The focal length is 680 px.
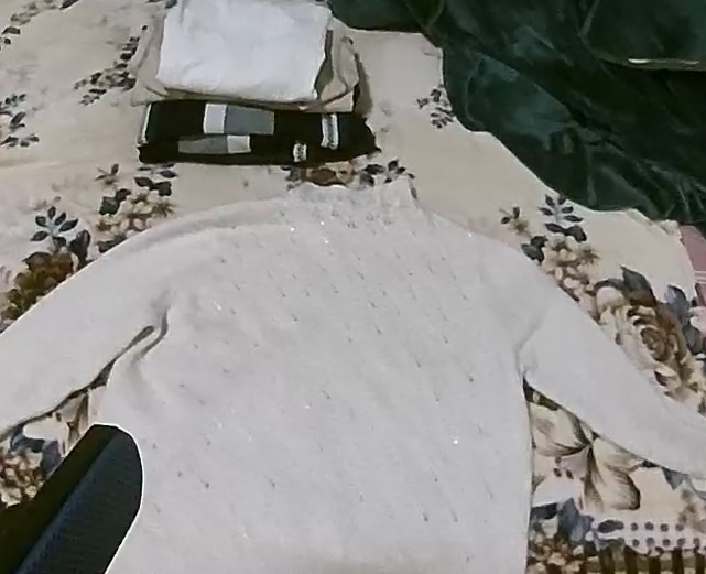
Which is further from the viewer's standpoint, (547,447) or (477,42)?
(477,42)

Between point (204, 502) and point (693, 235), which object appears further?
point (693, 235)

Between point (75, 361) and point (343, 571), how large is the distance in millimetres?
391

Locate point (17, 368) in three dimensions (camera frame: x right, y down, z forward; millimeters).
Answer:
(-410, 104, 750)

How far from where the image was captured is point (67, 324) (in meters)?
0.79

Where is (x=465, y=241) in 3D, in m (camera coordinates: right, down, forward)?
(0.149, -0.059, 0.889)

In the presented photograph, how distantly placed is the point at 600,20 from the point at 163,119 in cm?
67.8

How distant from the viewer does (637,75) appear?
0.96 metres

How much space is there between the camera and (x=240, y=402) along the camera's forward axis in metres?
0.75

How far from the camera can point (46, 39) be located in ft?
3.61

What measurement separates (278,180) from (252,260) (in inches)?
5.65

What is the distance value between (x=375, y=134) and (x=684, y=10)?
1.705 ft

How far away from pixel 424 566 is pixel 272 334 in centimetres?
32.1

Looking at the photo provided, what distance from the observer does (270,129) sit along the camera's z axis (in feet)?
2.98

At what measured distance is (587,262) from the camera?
34.89 inches

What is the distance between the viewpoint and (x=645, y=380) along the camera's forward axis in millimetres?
776

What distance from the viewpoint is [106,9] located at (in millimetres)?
1142

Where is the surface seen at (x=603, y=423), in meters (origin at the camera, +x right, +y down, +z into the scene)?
(0.291, 0.165, 0.749)

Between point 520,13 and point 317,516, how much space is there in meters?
0.80

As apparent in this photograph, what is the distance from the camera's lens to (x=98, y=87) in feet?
3.38

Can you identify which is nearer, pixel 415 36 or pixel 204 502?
pixel 204 502
